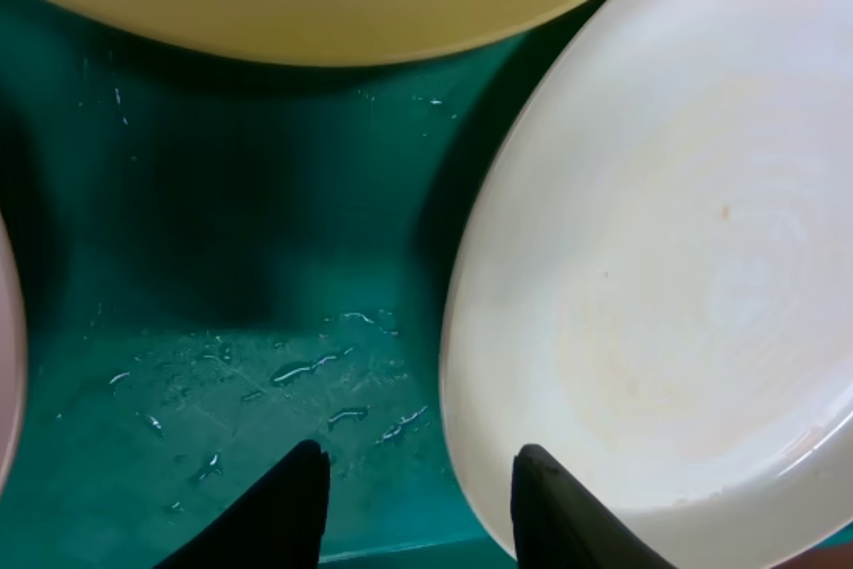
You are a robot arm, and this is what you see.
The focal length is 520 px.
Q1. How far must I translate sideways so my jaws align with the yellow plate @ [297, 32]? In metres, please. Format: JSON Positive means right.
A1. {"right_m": -0.020}

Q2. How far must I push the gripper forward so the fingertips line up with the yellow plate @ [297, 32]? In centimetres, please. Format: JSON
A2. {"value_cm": 2.8}

